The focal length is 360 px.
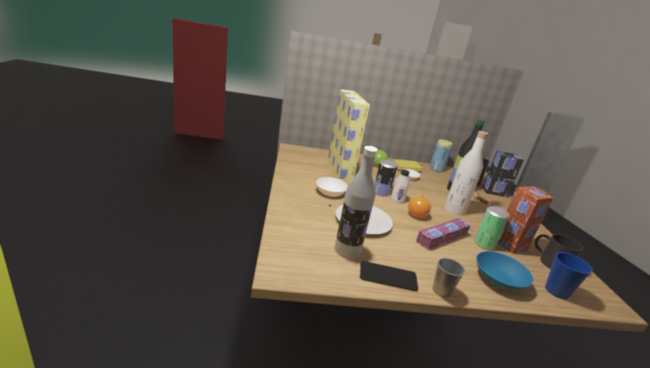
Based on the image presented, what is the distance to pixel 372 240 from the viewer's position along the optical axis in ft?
3.486

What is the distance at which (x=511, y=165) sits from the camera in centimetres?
145.7

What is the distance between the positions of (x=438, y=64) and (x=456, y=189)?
1.994 feet

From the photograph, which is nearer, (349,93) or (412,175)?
(349,93)

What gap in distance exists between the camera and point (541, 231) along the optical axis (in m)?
1.292

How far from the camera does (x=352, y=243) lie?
0.945 meters

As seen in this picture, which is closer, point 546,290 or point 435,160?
point 546,290

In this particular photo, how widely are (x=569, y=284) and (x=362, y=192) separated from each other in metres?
0.586

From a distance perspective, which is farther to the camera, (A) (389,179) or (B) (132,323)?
(B) (132,323)

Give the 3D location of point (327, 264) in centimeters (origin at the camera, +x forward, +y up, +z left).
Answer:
(92.8, -20.7, -0.7)

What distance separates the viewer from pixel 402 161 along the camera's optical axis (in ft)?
5.342

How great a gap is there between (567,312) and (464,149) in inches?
26.43

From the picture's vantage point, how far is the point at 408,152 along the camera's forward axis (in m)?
1.730

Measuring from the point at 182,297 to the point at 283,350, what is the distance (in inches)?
22.38

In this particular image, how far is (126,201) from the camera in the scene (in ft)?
7.898

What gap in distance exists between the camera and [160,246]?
2059mm

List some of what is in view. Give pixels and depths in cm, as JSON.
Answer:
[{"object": "bottle", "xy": [401, 187], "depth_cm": 127.1}, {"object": "bowl", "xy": [503, 271], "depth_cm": 101.9}, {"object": "box", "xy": [442, 233], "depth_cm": 108.4}]

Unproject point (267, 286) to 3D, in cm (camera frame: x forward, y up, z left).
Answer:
(82.4, -23.3, 13.2)
